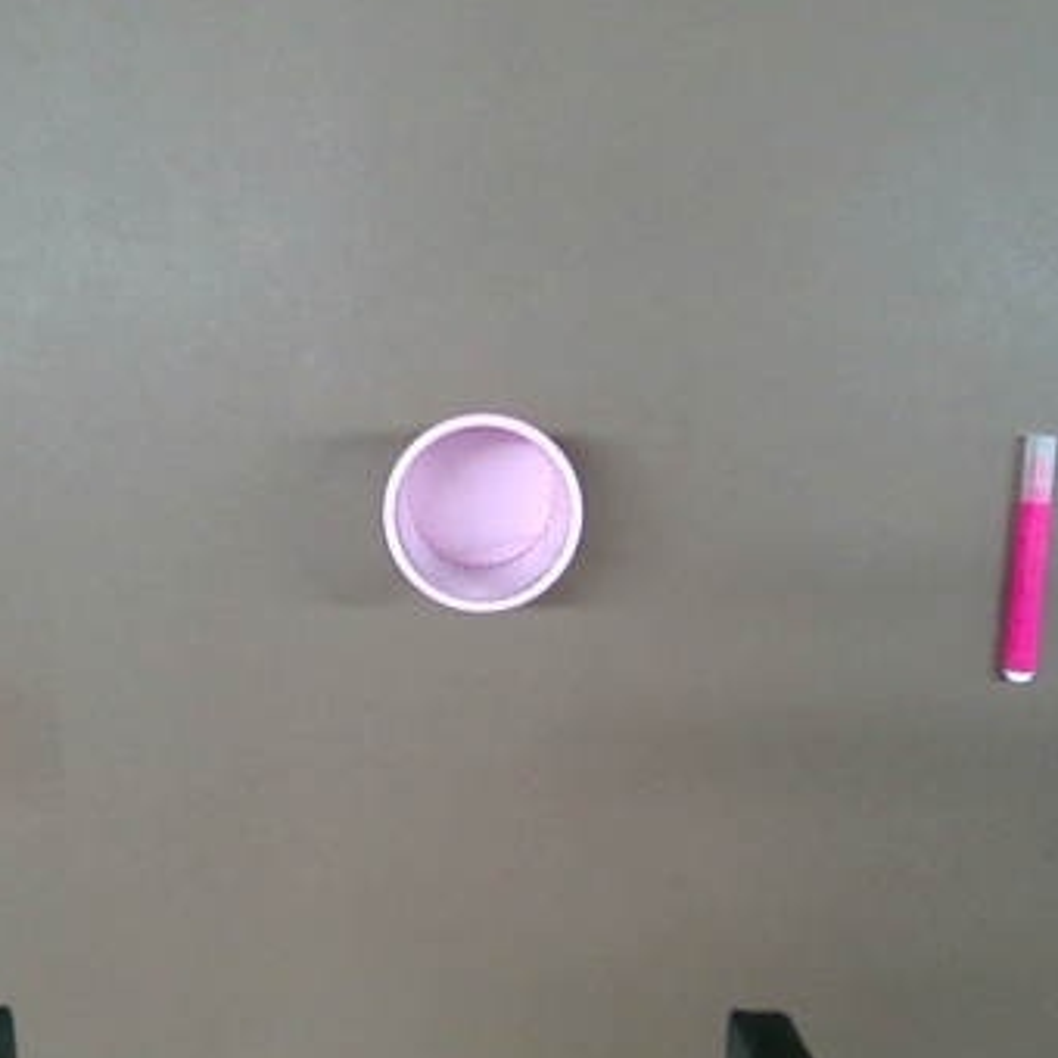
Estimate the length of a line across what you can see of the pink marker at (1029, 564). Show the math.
Real size ≈ 13.2 cm
Opposite edges: (1020, 683), (1040, 435)
Size in pixels = √((1040 - 1020)² + (683 - 435)²) = 249 px
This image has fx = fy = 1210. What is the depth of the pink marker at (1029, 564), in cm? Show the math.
Distance = focal length × real size / size in pixels = 1210 × 13.2 / 249 = 64.1 cm
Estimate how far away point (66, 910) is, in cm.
69.4
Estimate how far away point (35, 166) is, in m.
0.61
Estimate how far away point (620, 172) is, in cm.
60.8
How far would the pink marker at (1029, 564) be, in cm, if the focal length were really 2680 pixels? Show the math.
Distance = focal length × real size / size in pixels = 2680 × 13.2 / 249 = 142.1 cm
